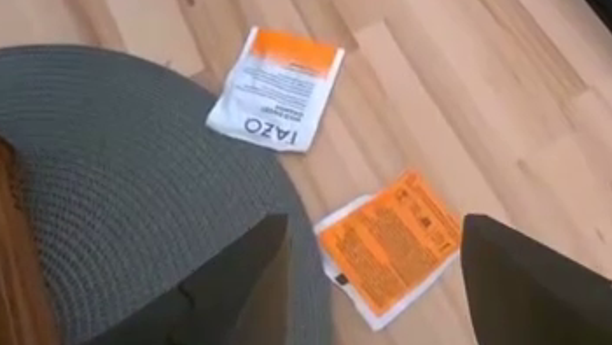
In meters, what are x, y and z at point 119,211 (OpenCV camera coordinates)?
(-0.108, 0.022, 0.334)

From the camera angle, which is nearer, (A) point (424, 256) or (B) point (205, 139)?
(A) point (424, 256)

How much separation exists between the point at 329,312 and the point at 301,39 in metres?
0.173

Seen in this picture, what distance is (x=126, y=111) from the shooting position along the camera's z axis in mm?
354

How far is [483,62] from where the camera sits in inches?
14.12

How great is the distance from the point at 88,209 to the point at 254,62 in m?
0.133

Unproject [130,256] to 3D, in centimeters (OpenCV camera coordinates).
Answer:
(-9.8, 4.7, 32.5)

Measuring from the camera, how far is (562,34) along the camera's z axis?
36.4cm

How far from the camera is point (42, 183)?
1.122ft

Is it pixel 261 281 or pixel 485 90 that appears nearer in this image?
pixel 261 281

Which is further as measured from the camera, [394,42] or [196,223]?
[394,42]

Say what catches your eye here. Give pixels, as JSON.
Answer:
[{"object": "orange band", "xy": [296, 49]}]

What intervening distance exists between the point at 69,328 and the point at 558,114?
31.1 cm

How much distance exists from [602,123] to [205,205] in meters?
0.247

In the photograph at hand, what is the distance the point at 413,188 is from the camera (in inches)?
12.97

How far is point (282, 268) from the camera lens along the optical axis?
0.296 ft

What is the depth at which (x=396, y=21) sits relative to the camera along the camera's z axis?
0.371 meters

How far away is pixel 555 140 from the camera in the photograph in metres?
0.339
